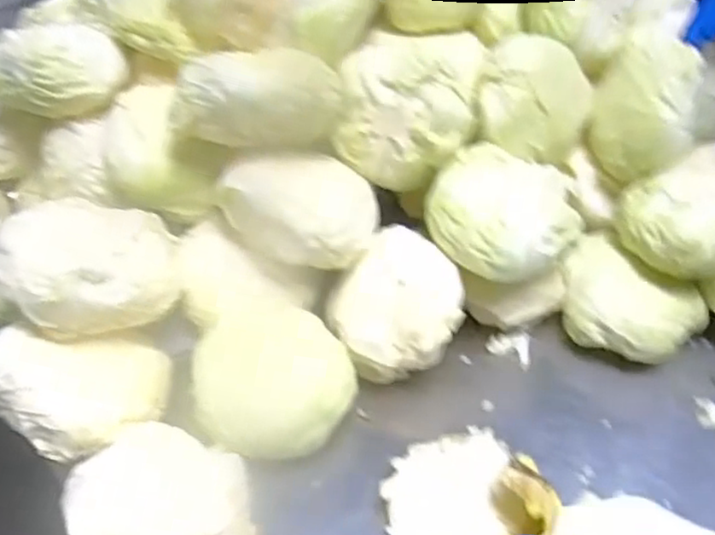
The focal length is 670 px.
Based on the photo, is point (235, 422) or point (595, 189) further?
point (595, 189)

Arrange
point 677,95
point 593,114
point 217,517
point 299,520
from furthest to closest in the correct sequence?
point 593,114
point 677,95
point 299,520
point 217,517

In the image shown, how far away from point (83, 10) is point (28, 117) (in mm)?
132

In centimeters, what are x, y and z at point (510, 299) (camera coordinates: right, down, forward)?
(15.6, 3.3, 68.0)

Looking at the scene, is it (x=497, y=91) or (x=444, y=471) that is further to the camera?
(x=497, y=91)

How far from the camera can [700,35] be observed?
71.5cm

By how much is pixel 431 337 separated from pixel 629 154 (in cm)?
29.1

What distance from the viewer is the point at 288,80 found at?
1.945ft

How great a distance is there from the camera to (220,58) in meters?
0.593

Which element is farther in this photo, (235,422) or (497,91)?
(497,91)

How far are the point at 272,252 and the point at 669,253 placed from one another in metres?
0.379

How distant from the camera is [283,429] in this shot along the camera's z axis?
1.917ft

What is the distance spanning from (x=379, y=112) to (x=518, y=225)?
0.175 meters

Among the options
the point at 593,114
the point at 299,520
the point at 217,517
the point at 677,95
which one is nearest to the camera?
the point at 217,517

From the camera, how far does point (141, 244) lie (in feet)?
2.039

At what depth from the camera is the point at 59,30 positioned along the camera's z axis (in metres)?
0.692

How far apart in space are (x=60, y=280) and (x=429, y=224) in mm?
339

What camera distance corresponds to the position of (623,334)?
67.4cm

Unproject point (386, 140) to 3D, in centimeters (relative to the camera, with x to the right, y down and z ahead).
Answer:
(2.9, -12.8, 67.0)

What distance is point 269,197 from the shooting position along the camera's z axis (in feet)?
2.039

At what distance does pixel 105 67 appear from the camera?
72.2cm

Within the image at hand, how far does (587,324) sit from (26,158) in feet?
2.171

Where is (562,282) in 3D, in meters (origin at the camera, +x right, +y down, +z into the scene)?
(0.219, 0.016, 0.710)
